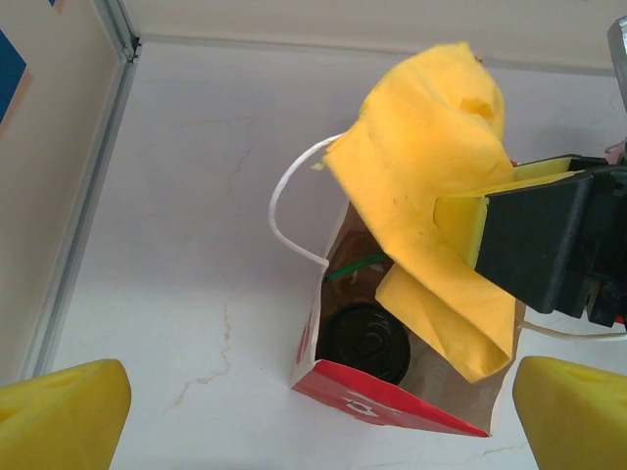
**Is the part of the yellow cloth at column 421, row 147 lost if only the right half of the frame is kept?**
no

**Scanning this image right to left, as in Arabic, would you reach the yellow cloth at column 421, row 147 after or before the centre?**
before

